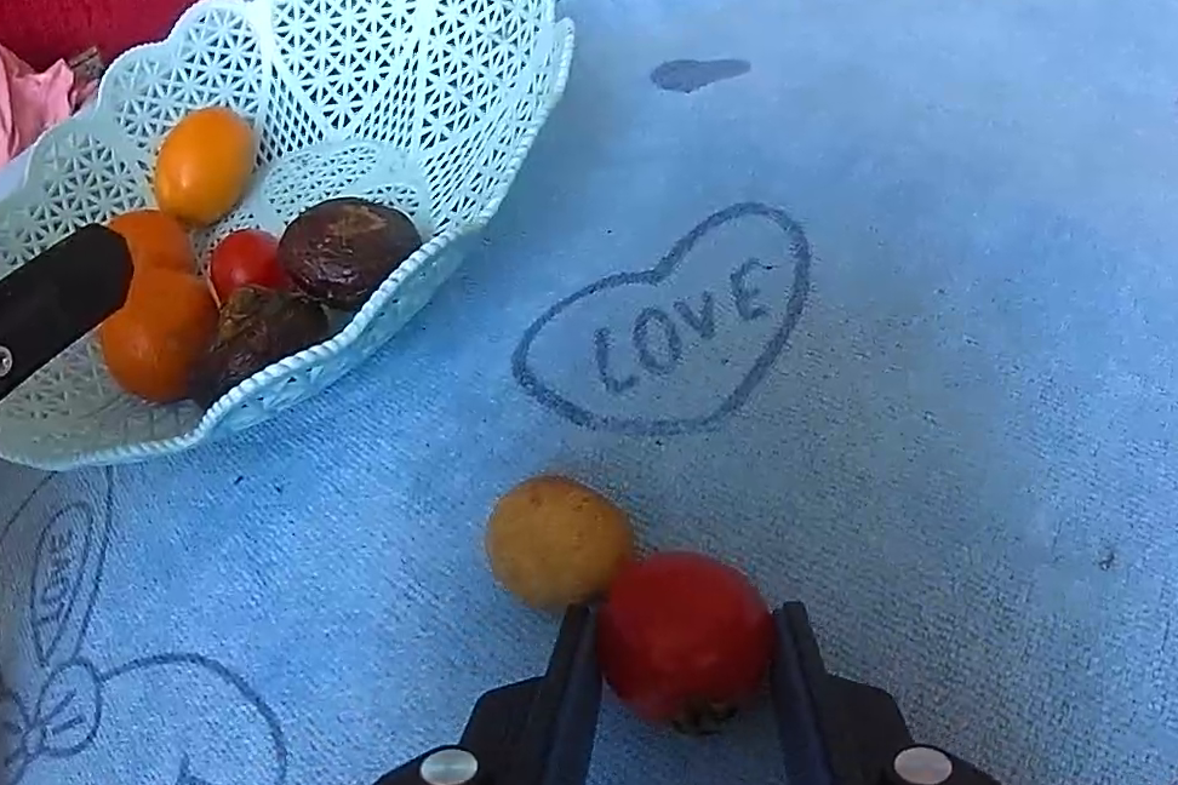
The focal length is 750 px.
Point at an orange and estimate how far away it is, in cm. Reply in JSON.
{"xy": [204, 164], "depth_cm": 20.4}
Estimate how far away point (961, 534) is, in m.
0.142
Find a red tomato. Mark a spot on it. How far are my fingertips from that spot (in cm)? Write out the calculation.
Where the fingertips would meet: pixel (692, 641), depth: about 12.9 cm
Red tomato: pixel (681, 629), depth: about 11.3 cm
Forward = object depth - fingertip depth = 11.3 - 12.9 = -1.6 cm
Right of the fingertips: about -0.2 cm
Down from the fingertips: about -0.7 cm
Distance = sqrt(forward^2 + right^2 + down^2) = sqrt((-1.6)^2 + (-0.2)^2 + (-0.7)^2) = 1.8 cm
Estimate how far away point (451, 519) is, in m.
0.155
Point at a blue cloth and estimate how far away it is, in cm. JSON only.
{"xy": [1166, 399], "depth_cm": 15.1}
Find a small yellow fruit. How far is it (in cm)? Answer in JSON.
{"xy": [554, 542], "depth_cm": 13.0}
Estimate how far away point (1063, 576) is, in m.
0.133
